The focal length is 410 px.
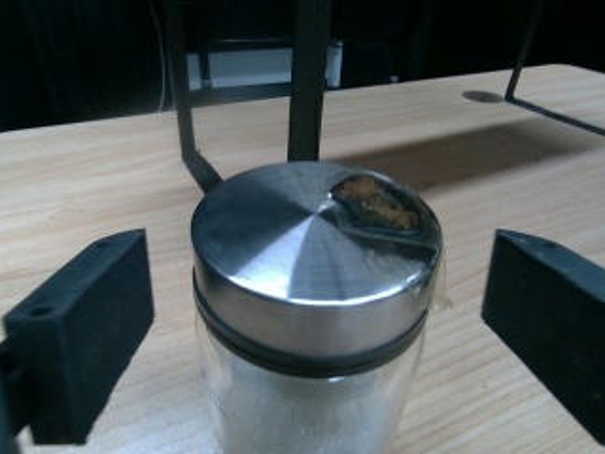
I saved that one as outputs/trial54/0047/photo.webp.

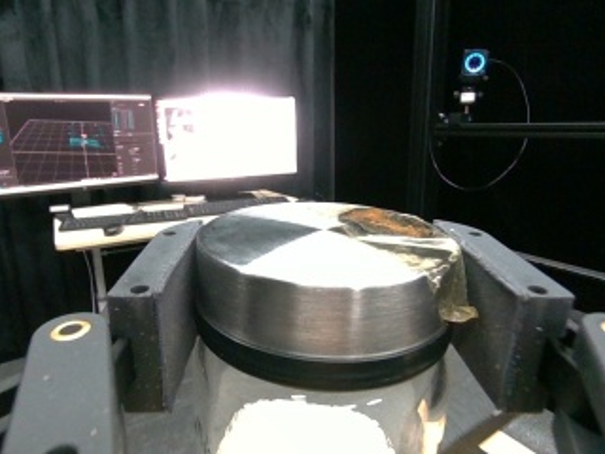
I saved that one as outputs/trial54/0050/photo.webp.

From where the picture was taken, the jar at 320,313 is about seven centimetres away.
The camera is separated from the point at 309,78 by two hundred thirty-six centimetres.
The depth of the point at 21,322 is one hundred eighty-five centimetres.
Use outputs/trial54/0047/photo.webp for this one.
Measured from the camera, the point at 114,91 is one hundred eighty-seven centimetres away.
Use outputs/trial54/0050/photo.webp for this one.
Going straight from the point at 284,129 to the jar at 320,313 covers two hundred two centimetres.
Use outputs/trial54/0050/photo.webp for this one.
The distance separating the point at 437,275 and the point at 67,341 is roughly seven centimetres.
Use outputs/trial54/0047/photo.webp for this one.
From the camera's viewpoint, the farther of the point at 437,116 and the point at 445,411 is the point at 437,116.
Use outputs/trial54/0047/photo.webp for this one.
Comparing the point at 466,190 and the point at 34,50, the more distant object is the point at 34,50.
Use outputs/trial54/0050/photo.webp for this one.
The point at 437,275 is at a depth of eight centimetres.
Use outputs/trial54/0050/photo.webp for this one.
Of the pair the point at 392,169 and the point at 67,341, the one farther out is the point at 392,169.
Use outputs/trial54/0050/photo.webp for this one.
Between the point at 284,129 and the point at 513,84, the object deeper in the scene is the point at 284,129.
